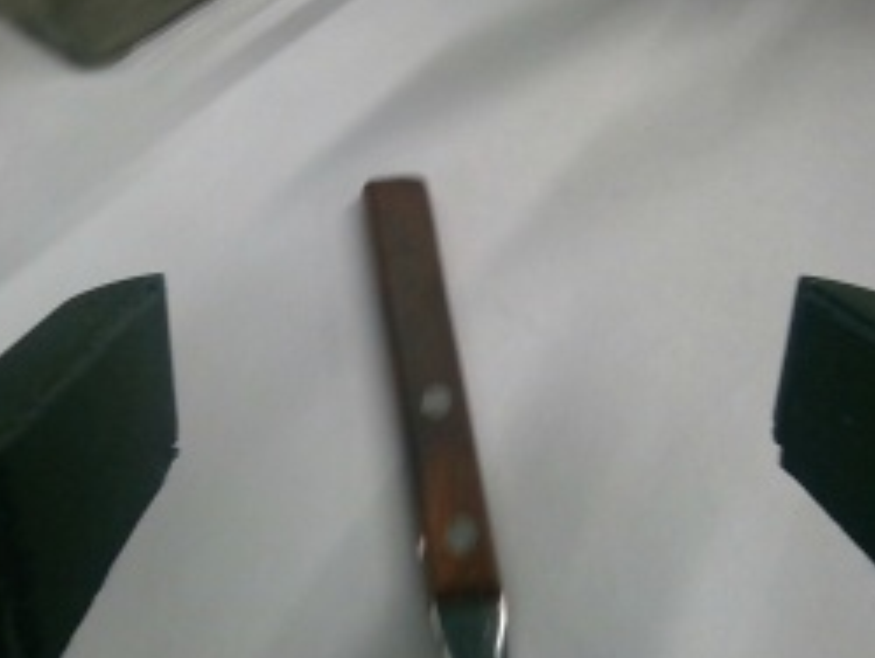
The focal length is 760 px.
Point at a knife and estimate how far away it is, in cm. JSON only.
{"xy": [470, 617], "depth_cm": 13.1}
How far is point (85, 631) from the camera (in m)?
0.128
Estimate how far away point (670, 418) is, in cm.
16.4
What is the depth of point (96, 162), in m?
0.191
